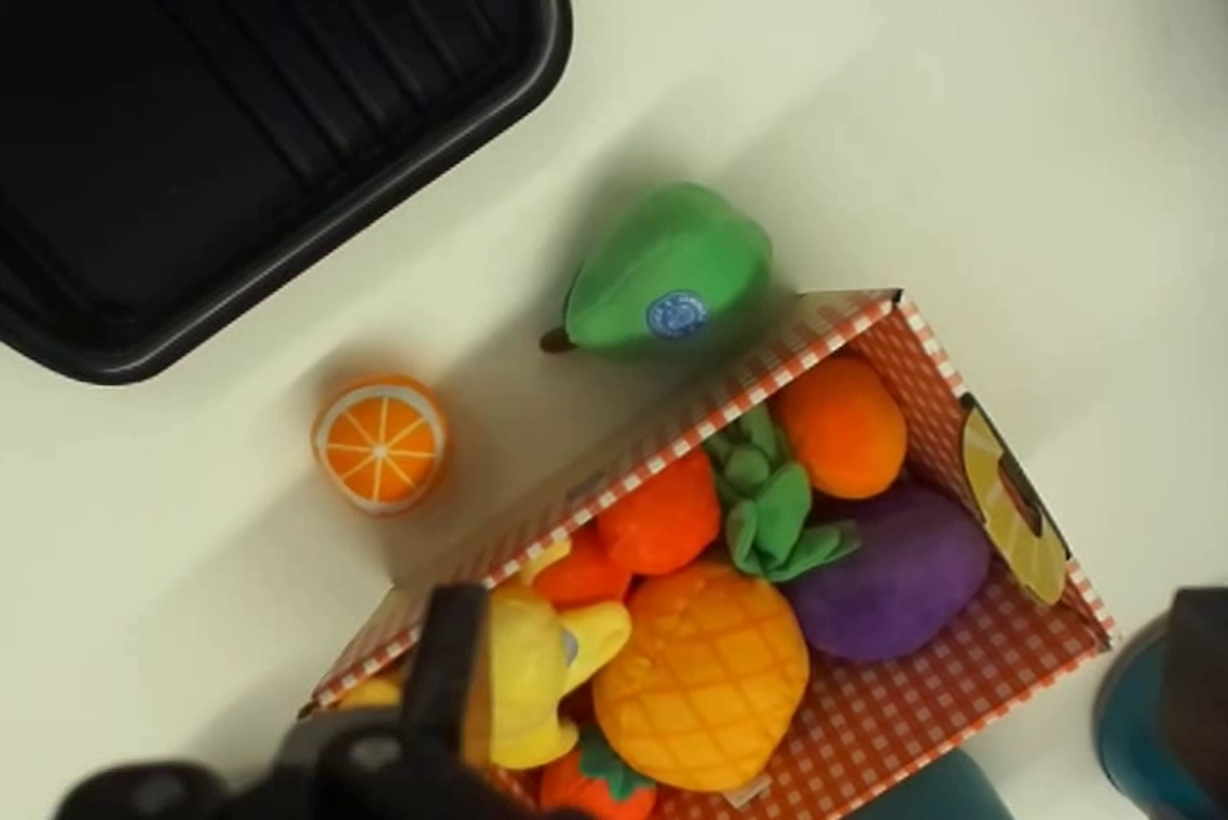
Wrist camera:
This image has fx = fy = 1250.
- the red-checked open box at (896, 718) distance from the pineapple plush toy at (700, 677): 8.9 cm
- the pineapple plush toy physical width: 7.4 cm
